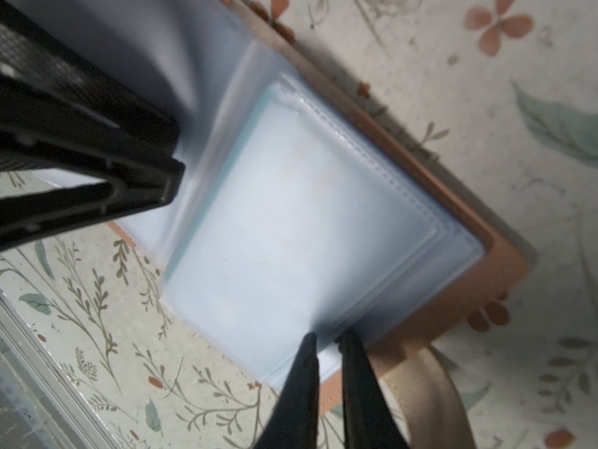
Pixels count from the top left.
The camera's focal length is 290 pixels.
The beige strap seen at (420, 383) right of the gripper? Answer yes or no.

yes

